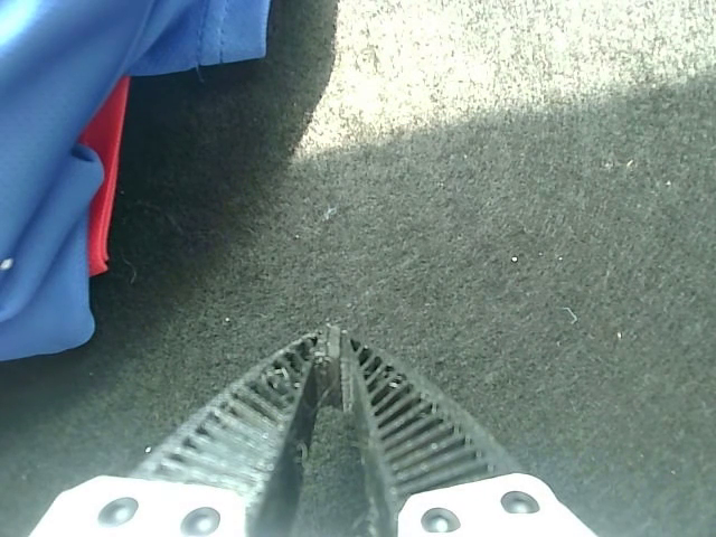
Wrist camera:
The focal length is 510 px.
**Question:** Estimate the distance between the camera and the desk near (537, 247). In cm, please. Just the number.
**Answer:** 15.8

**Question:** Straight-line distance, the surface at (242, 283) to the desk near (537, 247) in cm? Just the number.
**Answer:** 9.4

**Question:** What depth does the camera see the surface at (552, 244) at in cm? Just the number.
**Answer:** 15.7

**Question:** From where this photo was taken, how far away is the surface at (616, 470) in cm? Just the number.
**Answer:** 15.1

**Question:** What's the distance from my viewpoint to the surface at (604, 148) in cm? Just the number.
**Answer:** 15.9

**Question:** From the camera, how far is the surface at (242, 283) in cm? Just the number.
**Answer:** 16.4

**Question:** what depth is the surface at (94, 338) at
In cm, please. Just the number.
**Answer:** 16.5

